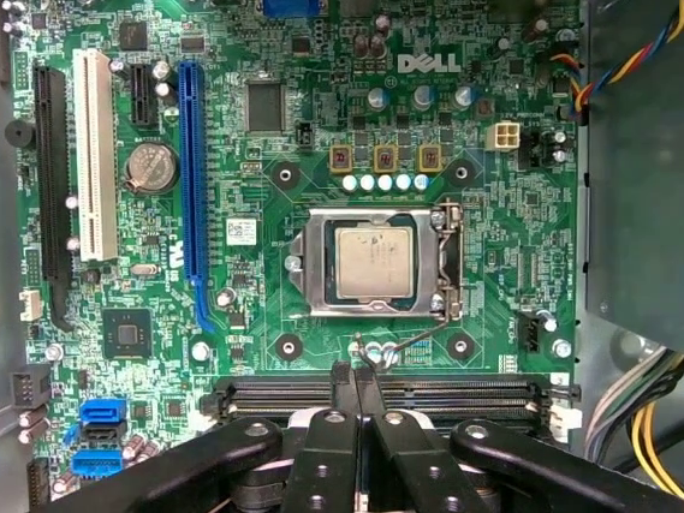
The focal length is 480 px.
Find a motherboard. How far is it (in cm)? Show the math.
Location: (280, 183)
Edge pixels: (19, 233), (574, 220)
Size in the image = √((574 − 19)² + (233 − 220)²) = 555 px
Real size ≈ 24.5 cm
Distance = focal length × real size ÷ size in the image = 480 × 24.5 ÷ 555 = 21.2 cm
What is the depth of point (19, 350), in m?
0.21
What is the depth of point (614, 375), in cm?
21.7
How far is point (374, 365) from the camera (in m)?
0.21
